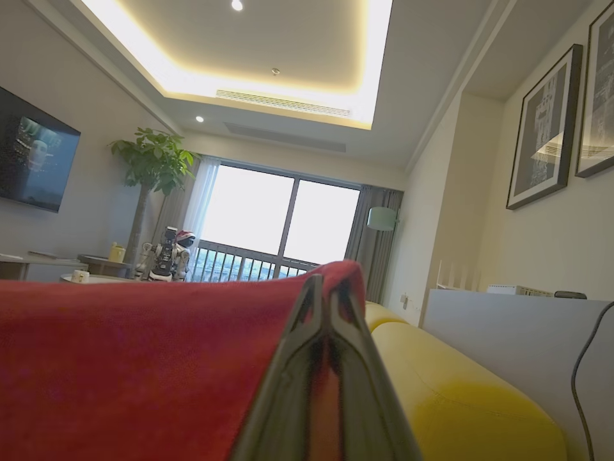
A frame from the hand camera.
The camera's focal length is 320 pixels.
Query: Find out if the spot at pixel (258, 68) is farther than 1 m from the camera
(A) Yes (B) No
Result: A
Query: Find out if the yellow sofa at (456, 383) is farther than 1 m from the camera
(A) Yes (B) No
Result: B
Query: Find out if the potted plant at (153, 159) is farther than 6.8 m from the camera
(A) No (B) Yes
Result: A
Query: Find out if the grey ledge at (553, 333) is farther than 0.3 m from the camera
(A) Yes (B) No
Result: A
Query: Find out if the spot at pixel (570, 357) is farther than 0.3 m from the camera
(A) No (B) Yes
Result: B
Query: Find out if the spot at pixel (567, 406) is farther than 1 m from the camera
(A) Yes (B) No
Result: B
